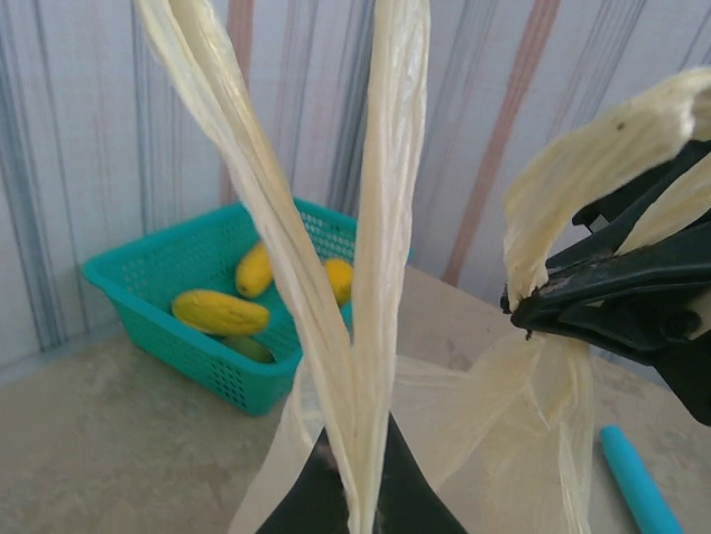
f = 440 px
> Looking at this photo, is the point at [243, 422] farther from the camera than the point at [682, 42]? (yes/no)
No.
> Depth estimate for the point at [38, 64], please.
38.3 centimetres from the camera.
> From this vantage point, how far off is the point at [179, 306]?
53.6 centimetres or so.
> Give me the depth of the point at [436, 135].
76.9 centimetres or so.
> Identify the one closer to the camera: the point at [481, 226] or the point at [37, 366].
The point at [37, 366].
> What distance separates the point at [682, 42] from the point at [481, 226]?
About 36.6 centimetres.
